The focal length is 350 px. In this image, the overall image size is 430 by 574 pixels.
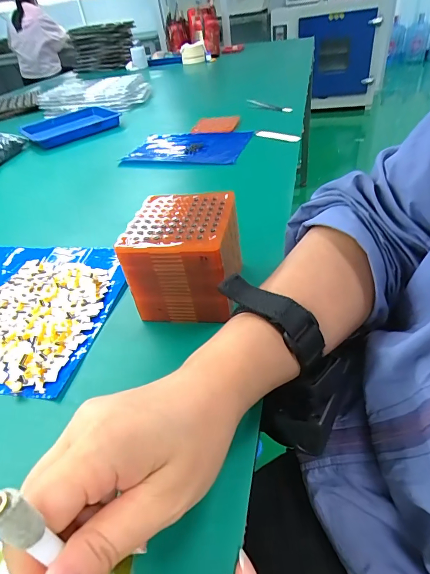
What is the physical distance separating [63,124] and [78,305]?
0.683m

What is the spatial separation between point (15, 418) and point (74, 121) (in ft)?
2.620

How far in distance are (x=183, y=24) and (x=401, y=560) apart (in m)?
1.765

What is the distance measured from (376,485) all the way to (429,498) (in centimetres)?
6.9

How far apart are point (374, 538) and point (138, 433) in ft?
0.681

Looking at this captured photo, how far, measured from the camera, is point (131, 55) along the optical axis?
4.582ft

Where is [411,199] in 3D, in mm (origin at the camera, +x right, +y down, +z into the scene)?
(131, -58, 231)

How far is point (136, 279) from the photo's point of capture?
0.281 m

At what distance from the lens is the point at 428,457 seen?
7.38 inches

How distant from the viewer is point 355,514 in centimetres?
24.8

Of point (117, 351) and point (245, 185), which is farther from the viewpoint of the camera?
point (245, 185)

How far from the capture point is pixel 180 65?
1405mm

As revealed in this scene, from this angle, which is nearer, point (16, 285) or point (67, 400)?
point (67, 400)

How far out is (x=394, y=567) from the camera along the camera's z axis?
230 mm

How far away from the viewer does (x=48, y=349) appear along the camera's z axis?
0.961 ft

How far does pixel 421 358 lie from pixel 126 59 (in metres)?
1.656

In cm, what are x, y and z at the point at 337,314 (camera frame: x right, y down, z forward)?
(8.3, 1.9, 23.5)

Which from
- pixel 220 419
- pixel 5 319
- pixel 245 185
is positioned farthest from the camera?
pixel 245 185

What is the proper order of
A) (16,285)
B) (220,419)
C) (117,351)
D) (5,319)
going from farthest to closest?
(16,285)
(5,319)
(117,351)
(220,419)

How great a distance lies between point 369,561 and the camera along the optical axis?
233 millimetres

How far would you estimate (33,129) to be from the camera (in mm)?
798

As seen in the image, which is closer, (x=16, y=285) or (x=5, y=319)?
(x=5, y=319)

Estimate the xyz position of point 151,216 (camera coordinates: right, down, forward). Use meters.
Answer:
(-0.054, -0.060, 0.295)
